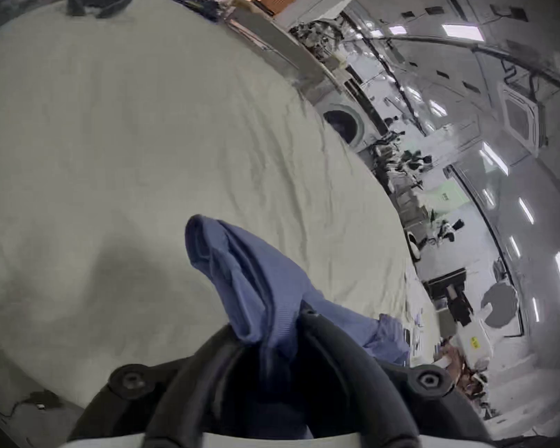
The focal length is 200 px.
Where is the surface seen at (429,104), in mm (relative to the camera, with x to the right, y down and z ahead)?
(6133, -4750, 5554)

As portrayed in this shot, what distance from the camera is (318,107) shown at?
53.28 inches

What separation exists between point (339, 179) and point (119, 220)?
618mm

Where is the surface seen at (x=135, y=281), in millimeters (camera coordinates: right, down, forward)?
(-132, 55, 147)

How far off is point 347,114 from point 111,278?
167.5cm

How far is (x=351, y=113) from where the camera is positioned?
1.335 meters

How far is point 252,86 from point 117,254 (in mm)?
512

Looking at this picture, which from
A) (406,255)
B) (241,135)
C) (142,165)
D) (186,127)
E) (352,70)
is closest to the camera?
(142,165)

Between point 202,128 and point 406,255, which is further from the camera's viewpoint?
point 406,255

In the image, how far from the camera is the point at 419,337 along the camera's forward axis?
714 millimetres

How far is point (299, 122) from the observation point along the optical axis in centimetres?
59.3

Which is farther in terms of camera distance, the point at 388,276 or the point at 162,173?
the point at 388,276

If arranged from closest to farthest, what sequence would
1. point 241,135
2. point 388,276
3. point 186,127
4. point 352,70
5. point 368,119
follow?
1. point 186,127
2. point 241,135
3. point 388,276
4. point 368,119
5. point 352,70

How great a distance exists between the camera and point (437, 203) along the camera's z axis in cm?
420.9

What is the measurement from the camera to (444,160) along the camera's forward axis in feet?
16.817

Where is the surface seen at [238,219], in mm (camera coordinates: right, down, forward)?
(-57, -6, 266)

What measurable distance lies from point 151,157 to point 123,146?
3.7 cm

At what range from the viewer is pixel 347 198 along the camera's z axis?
627mm

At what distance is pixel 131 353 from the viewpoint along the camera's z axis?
118 mm

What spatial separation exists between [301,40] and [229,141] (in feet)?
3.747

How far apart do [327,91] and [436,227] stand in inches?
161.72

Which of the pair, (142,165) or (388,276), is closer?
(142,165)

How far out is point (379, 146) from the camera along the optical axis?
20.291 ft
